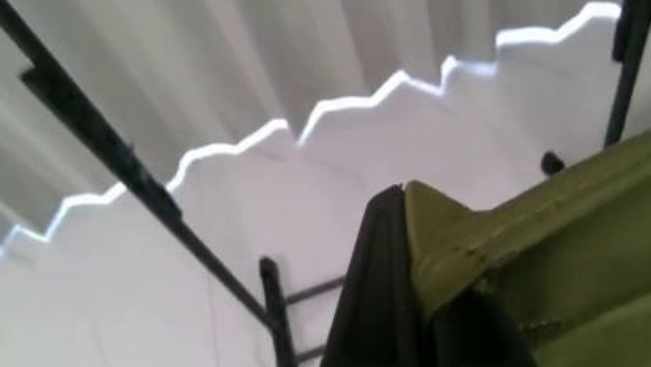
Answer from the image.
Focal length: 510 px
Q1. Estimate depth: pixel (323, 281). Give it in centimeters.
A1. Approximately 116.2 centimeters.

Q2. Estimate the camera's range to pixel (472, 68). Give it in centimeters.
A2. Roughly 145.6 centimeters from the viewpoint.

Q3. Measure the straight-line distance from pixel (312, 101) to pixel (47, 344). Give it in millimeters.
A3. About 921 millimeters apart.

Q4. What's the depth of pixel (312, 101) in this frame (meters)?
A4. Pixel (312, 101) sits about 1.456 meters away.

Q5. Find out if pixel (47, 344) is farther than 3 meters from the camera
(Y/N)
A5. N

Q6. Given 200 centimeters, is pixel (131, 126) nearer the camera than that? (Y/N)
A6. Y

